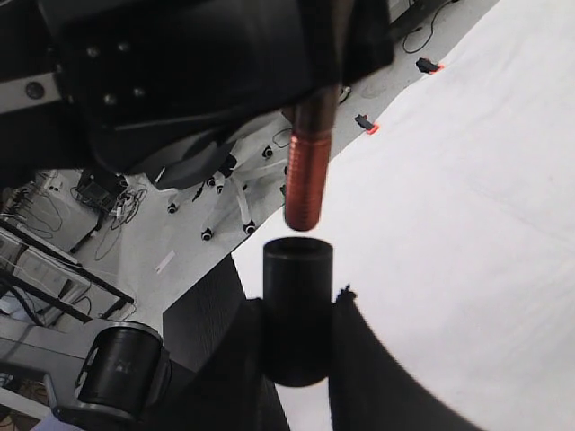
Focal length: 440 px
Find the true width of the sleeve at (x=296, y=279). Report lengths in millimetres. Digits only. 17
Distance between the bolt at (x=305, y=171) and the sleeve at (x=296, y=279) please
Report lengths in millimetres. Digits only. 28
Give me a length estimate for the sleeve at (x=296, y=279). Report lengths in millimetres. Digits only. 36
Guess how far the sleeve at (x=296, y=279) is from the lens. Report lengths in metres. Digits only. 0.105
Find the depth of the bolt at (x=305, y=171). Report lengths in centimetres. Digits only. 11.3
